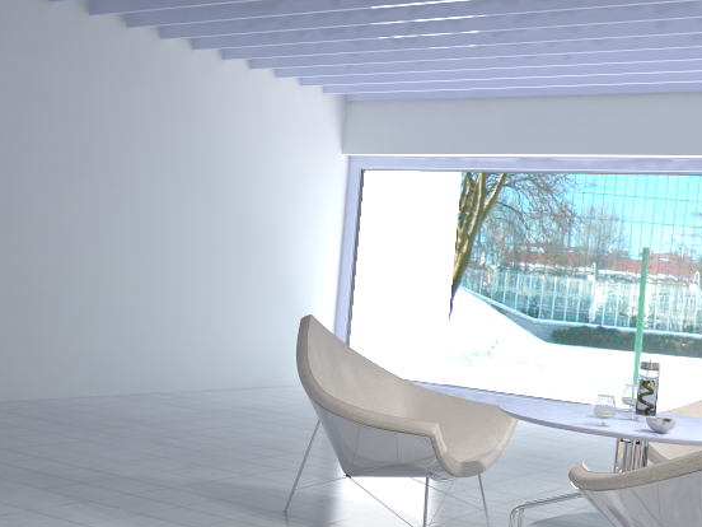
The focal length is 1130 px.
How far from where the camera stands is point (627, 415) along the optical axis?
375cm

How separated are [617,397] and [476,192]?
2.37 metres

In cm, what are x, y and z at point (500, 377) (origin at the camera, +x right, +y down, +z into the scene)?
(142, 109, 1091)

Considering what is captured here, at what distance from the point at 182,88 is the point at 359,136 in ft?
7.26

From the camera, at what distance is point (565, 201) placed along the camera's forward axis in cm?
1070

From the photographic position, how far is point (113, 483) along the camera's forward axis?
448cm

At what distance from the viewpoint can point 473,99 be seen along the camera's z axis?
9.26 m

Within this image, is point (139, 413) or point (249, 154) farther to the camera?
point (249, 154)

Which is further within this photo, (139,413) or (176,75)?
(176,75)

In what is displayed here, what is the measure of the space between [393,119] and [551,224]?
206 centimetres

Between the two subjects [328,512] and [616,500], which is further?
[328,512]

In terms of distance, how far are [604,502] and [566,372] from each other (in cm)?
804

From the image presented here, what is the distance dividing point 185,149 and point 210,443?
290 cm

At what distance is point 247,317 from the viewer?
8.82m

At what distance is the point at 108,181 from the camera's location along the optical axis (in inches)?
291

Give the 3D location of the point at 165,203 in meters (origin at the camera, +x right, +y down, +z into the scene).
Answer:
(-1.30, -0.43, 7.90)

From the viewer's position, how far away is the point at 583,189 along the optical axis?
10.6 metres

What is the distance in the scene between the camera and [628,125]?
8.62 meters

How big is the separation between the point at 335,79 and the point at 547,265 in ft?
9.72

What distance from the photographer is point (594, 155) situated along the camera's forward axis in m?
8.79

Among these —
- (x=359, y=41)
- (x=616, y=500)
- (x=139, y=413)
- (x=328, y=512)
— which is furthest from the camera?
(x=359, y=41)

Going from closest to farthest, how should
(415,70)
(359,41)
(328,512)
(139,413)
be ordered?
1. (328,512)
2. (139,413)
3. (359,41)
4. (415,70)

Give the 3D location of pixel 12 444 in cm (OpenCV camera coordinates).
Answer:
(-159, 85, 515)
